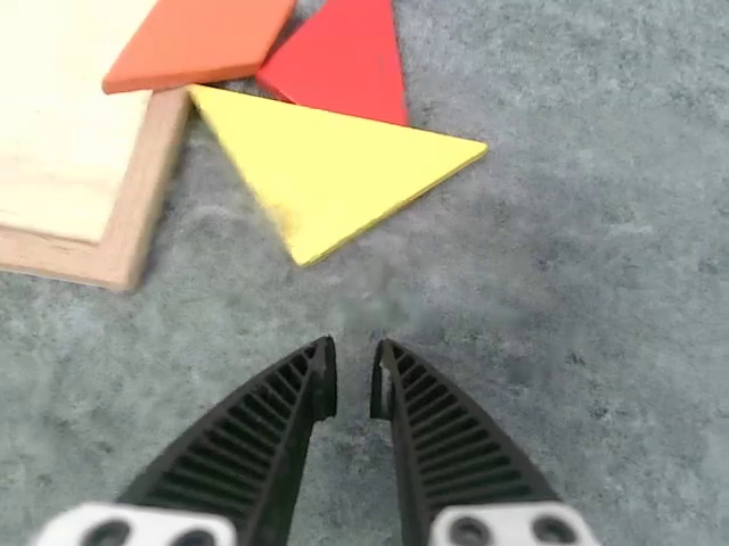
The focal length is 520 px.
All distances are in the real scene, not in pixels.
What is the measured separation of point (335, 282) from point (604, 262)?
0.093m

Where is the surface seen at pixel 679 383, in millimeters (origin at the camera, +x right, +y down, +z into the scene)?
(105, 38, 170)

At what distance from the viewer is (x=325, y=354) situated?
12.2 cm

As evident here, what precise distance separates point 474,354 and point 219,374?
0.259 feet

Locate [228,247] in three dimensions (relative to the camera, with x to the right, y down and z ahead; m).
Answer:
(-0.042, -0.006, 0.164)

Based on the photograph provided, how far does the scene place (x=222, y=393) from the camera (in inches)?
5.99

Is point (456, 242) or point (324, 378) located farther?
point (456, 242)

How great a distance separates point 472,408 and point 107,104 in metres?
0.147

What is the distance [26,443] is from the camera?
14.3 cm

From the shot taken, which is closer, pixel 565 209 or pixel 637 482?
pixel 637 482

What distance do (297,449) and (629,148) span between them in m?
0.165

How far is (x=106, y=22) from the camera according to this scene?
174mm

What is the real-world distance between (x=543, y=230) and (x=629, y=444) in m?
0.073

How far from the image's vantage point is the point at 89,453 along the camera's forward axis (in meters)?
0.144

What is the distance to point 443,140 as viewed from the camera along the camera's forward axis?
17.4 centimetres

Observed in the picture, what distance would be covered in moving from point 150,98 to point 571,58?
0.507ft

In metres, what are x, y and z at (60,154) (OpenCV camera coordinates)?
(-0.093, -0.035, 0.161)

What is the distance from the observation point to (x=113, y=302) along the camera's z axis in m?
0.155

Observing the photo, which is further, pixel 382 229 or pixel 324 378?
pixel 382 229

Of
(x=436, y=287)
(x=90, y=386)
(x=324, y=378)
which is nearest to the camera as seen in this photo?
(x=324, y=378)

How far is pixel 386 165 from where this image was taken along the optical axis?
6.65 inches

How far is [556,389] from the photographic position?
0.540ft

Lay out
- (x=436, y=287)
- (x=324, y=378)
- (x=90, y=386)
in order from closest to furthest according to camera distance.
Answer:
(x=324, y=378)
(x=90, y=386)
(x=436, y=287)
